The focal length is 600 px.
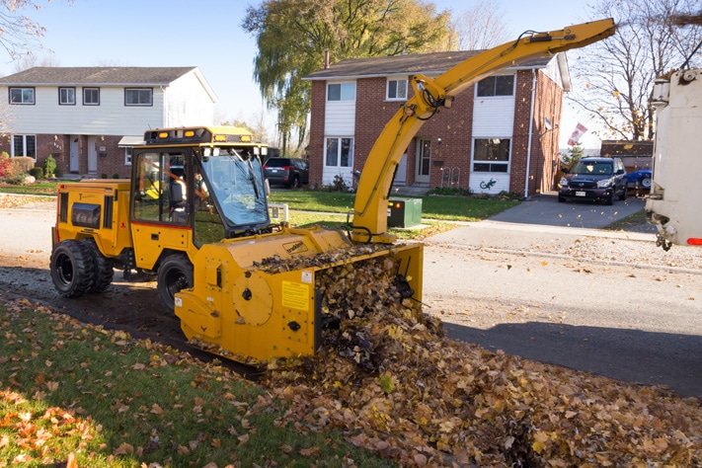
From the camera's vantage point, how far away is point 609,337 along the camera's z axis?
806cm

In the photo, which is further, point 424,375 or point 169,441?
point 424,375

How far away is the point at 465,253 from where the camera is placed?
1418 centimetres

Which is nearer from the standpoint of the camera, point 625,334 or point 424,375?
point 424,375

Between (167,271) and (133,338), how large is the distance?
37.7 inches

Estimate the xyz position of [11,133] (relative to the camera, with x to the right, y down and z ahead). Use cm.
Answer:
(-2066, -610, 3672)

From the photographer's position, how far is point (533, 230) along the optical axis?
17.4 m

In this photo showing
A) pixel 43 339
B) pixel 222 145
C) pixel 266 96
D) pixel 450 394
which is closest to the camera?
pixel 450 394

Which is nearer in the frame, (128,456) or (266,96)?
(128,456)

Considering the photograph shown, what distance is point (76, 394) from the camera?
4.94 m

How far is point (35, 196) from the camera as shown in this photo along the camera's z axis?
2472 centimetres

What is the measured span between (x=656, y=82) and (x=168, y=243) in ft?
19.7

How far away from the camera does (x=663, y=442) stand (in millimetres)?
4473

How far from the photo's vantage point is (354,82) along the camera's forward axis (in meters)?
29.8

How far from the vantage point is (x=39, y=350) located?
5.98 meters

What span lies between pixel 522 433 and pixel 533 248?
34.6 feet

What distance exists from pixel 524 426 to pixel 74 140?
39.2m

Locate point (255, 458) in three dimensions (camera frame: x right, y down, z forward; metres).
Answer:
(-0.66, 1.54, 4.13)

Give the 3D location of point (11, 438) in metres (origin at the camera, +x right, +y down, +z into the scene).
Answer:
(-2.28, 1.37, 4.04)

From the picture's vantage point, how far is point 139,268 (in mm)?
8500

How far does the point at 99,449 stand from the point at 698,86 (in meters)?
5.85

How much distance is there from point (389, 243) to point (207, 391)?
3.12 m

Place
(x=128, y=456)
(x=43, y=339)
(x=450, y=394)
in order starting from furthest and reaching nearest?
(x=43, y=339) → (x=450, y=394) → (x=128, y=456)
